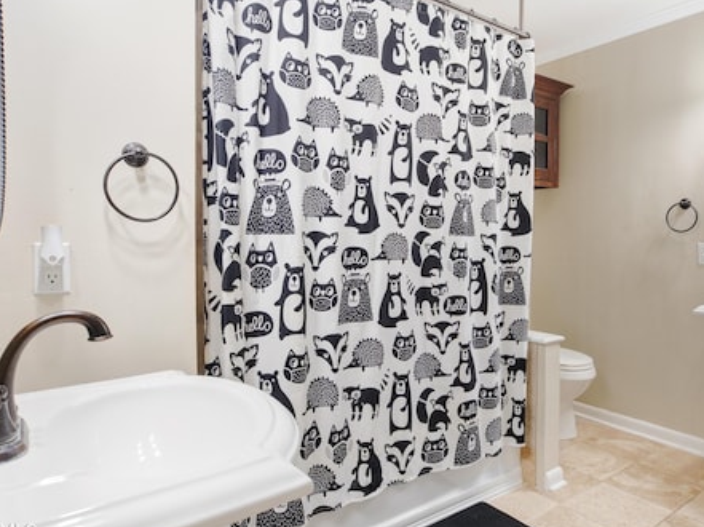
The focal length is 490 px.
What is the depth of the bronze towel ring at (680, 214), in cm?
273.0
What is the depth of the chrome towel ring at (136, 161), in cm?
119.5
